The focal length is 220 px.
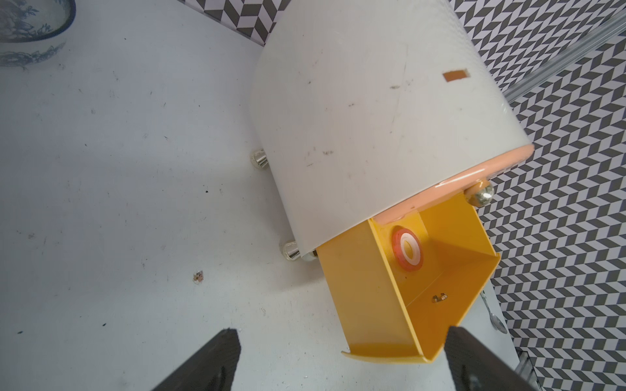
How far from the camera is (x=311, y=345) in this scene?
0.27 meters

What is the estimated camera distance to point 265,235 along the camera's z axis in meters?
0.28

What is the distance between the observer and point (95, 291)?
178mm

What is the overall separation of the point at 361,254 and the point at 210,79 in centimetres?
31.5

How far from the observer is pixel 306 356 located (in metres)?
0.26

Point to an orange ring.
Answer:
[408,252]

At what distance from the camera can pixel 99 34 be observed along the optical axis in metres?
0.24

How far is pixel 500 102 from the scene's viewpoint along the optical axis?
158 millimetres

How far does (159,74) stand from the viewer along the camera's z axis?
269 mm

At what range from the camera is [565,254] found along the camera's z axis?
59.3cm

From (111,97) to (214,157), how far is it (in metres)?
0.11

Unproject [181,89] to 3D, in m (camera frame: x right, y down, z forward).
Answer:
(-0.185, -0.138, 0.279)

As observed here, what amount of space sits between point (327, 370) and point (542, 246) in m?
0.72

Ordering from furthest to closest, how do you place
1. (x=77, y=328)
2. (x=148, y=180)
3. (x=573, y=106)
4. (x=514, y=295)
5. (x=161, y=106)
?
(x=514, y=295)
(x=573, y=106)
(x=161, y=106)
(x=148, y=180)
(x=77, y=328)

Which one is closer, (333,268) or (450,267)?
(333,268)

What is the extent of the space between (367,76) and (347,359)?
31.4cm

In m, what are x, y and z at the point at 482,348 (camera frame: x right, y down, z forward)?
(0.054, 0.046, 0.076)

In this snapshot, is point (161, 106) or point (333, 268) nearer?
point (333, 268)
